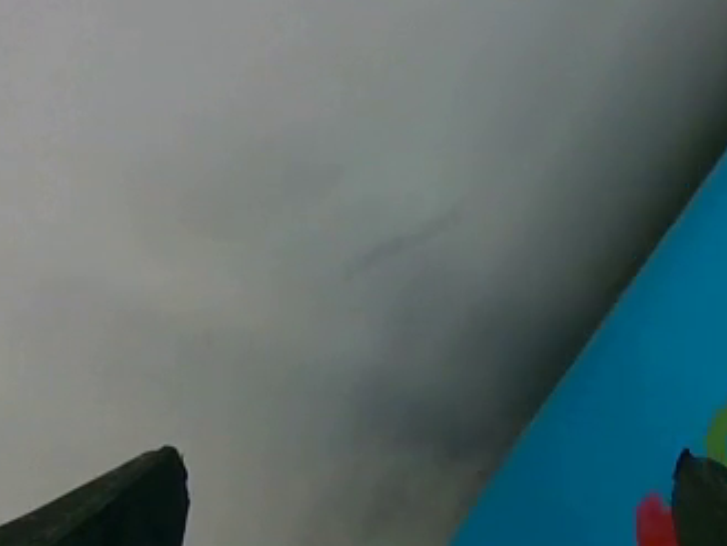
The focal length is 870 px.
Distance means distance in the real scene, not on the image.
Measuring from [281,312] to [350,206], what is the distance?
4.8 centimetres

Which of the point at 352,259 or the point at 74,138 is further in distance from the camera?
the point at 352,259

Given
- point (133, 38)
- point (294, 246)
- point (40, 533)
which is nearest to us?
point (40, 533)

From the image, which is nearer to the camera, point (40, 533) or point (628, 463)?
point (40, 533)

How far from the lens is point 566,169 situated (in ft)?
1.303

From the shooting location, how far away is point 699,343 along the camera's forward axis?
0.837 feet

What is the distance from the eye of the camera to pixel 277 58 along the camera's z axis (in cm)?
27.8

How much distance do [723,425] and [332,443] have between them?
0.191 meters

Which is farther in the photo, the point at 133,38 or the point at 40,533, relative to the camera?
the point at 133,38

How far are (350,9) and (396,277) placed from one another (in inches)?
4.54

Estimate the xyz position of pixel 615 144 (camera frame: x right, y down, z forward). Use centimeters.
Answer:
(12.0, -6.1, 41.0)

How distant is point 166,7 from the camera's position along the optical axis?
9.86 inches

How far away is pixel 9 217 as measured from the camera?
9.72 inches

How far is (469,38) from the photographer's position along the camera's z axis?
33.2 cm

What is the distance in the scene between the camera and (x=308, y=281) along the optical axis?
33.5cm

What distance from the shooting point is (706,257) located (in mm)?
261

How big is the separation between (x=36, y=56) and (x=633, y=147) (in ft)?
0.924

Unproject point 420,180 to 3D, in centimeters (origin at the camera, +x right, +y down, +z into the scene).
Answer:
(2.3, -3.6, 34.5)

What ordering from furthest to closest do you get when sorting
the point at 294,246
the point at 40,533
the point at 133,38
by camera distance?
the point at 294,246 → the point at 133,38 → the point at 40,533

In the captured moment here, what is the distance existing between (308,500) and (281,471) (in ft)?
0.099

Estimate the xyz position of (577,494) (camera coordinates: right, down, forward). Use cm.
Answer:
(6.9, 7.1, 26.9)

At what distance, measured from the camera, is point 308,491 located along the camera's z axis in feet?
1.291

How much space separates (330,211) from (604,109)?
152 mm
